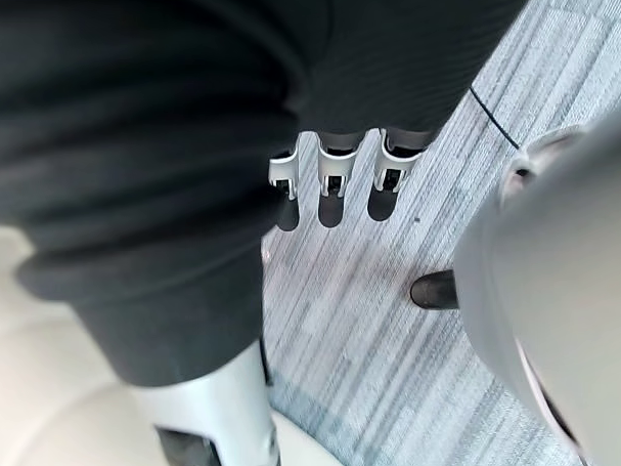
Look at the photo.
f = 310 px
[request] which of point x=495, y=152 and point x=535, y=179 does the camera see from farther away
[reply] Of point x=495, y=152 and point x=535, y=179, the camera is farther from point x=495, y=152.
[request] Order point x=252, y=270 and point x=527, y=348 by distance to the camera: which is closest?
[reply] Of the two, point x=252, y=270 and point x=527, y=348, the one nearest the camera is point x=252, y=270.
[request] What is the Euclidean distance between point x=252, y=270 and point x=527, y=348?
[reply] As the crow flies, point x=252, y=270 to point x=527, y=348 is 4.5 inches.
